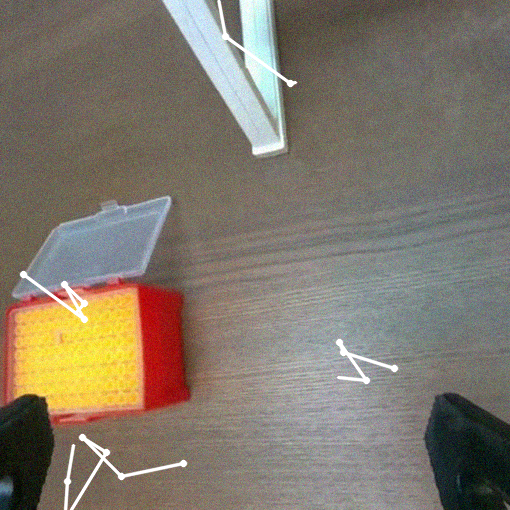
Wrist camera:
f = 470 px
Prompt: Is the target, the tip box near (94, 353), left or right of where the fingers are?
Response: left

